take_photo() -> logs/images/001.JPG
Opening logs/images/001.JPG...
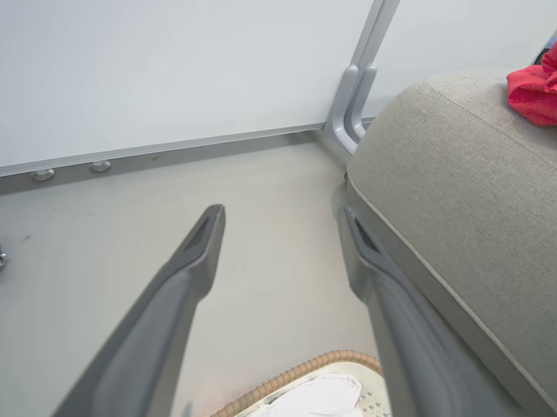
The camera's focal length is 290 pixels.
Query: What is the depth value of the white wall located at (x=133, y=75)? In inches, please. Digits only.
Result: 17
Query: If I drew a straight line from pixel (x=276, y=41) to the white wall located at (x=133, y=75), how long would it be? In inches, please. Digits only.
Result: 10
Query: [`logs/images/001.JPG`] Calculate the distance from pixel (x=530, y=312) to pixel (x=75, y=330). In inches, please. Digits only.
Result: 24
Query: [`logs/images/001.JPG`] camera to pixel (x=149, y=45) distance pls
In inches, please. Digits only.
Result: 16
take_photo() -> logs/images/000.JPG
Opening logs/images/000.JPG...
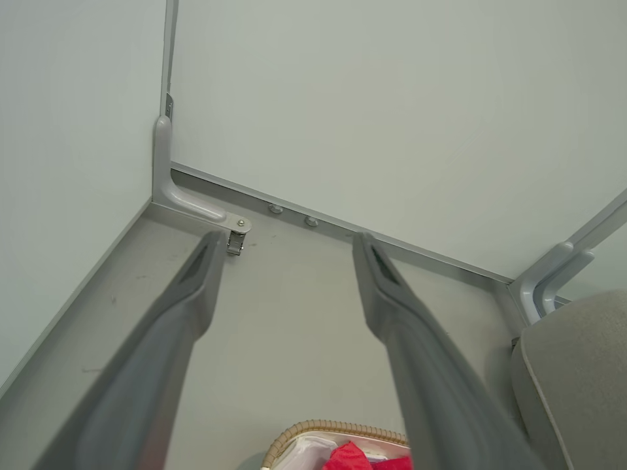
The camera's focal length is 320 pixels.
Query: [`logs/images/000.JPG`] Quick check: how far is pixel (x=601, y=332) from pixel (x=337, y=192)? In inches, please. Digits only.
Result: 20
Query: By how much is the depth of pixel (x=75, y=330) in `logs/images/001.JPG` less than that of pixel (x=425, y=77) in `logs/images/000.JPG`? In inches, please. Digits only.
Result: 7
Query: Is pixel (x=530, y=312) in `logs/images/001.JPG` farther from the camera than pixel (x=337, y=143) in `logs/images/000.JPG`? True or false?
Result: False.
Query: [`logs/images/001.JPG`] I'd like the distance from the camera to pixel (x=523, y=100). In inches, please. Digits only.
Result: 14
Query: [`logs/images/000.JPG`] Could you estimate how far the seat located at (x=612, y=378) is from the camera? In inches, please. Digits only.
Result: 19
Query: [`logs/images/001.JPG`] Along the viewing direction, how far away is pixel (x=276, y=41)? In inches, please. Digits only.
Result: 20
